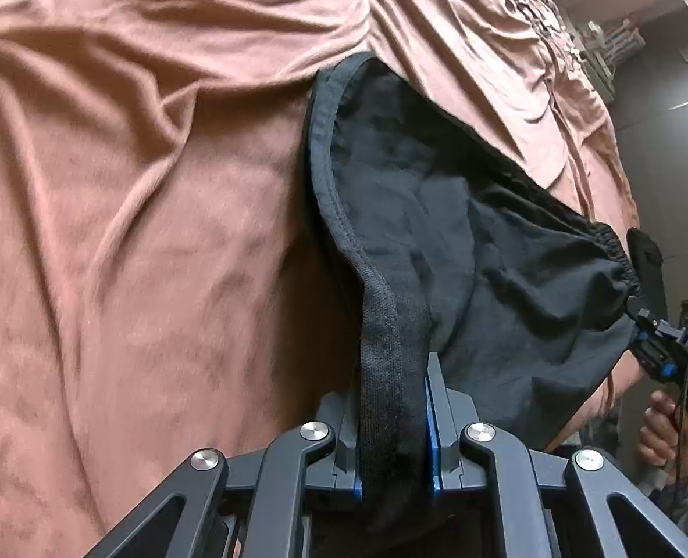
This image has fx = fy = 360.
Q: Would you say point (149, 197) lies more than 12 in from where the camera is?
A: no
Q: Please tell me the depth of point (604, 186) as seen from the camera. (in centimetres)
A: around 54.2 cm
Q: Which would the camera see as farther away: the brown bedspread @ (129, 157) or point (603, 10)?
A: point (603, 10)
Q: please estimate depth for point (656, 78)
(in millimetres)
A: around 1032 mm
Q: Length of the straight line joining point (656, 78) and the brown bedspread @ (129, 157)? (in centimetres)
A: around 208.0 cm
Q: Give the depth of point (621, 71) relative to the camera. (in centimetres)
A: around 119.9 cm
